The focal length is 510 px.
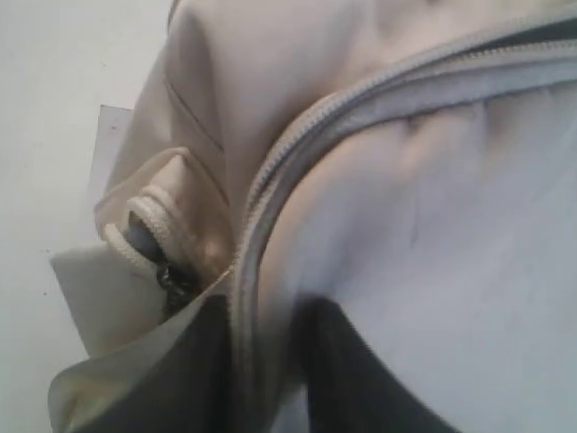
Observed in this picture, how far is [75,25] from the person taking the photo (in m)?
0.273

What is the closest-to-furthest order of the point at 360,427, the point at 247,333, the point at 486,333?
the point at 360,427 → the point at 247,333 → the point at 486,333

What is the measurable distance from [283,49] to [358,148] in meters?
0.029

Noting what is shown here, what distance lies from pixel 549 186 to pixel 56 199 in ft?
0.712

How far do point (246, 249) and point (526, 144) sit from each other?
0.083 metres

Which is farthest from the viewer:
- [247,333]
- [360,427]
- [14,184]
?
[14,184]

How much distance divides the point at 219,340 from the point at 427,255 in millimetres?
64

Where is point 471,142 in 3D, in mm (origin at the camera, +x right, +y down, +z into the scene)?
(46, -19, 129)

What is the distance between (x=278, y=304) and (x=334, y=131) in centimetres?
3.9

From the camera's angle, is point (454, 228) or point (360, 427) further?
point (454, 228)

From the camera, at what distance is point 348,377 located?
0.085m

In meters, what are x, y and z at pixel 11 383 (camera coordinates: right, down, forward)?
(-0.126, 0.076, 0.232)

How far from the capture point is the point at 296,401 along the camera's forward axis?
11.2 centimetres

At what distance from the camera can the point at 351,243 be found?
11.8 cm

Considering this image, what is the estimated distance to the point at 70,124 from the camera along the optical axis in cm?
26.1

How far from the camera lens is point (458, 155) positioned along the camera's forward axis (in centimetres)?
12.7

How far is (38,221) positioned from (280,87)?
0.599 ft

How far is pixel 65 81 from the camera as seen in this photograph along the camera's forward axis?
0.266 metres

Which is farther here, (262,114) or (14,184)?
(14,184)

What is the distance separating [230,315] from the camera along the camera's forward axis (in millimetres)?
103

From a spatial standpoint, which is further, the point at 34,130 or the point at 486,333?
the point at 34,130

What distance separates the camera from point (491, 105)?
132mm

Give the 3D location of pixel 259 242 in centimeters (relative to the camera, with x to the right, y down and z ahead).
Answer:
(-0.6, 0.5, 10.4)
